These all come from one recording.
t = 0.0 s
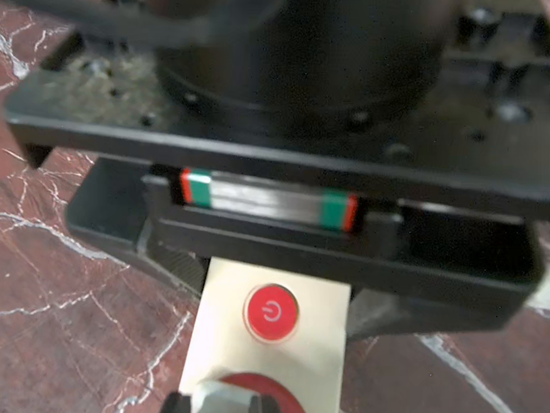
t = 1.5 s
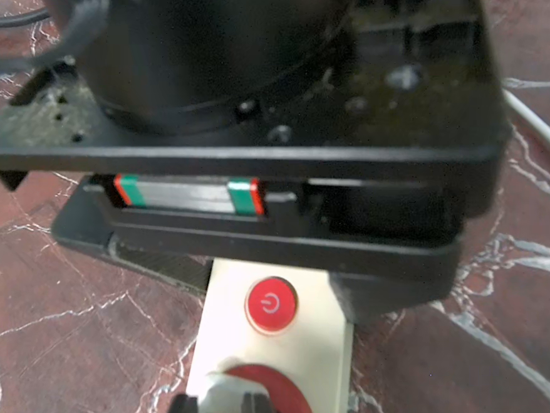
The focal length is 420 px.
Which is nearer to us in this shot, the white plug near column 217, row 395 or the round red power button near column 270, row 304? the white plug
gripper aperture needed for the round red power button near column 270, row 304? about 1.7 centimetres
